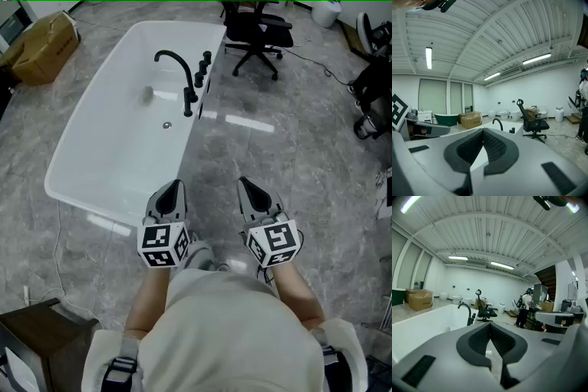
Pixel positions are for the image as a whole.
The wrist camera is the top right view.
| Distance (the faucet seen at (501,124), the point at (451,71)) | 329 cm |
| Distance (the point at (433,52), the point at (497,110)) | 503 cm |
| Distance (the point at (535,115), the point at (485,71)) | 322 cm |
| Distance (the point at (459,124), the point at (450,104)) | 142 cm |
